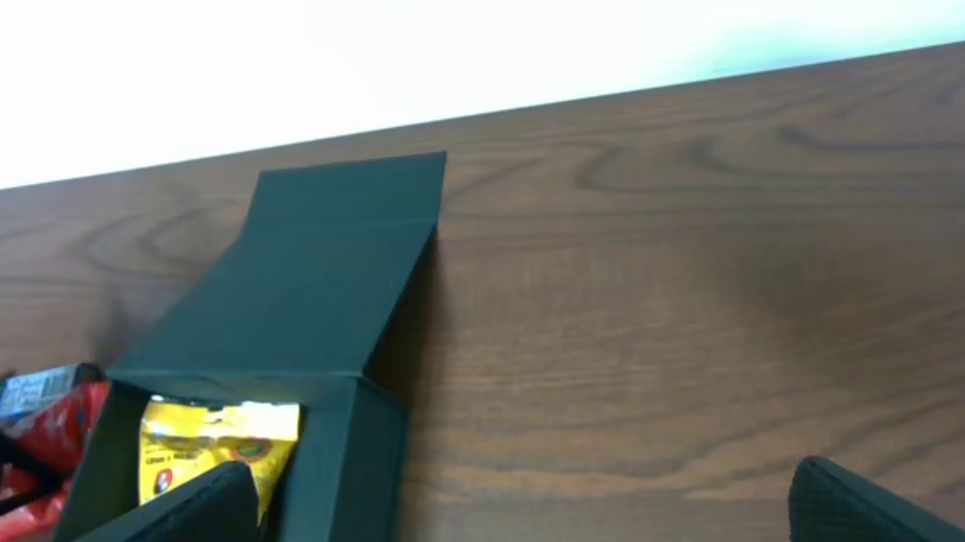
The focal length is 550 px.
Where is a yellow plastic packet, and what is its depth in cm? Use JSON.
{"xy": [195, 438], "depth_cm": 40.1}
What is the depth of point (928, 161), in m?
0.41
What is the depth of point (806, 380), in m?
0.36
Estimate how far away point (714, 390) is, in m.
0.37
